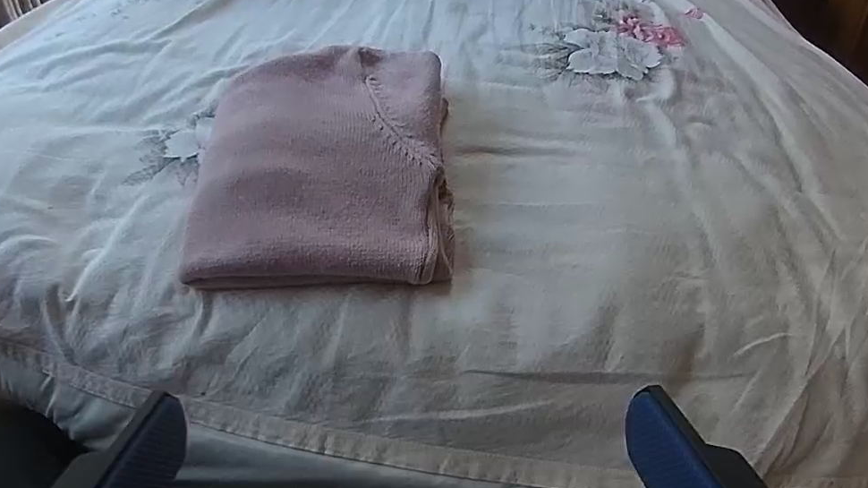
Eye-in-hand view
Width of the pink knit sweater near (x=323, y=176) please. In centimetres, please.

20.7 cm

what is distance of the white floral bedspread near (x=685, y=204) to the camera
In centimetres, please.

47.4 cm

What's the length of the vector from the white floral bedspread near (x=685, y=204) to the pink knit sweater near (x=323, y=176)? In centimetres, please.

33.4 cm

